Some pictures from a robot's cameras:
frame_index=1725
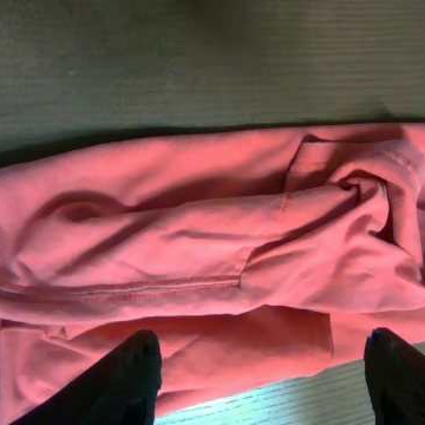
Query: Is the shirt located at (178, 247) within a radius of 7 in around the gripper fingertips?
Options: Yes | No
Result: Yes
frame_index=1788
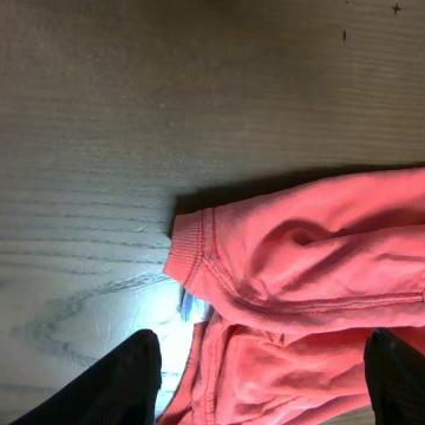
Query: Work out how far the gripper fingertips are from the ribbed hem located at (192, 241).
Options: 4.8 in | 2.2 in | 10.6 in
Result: 4.8 in
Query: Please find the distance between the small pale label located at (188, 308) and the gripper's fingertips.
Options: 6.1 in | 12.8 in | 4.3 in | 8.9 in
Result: 6.1 in
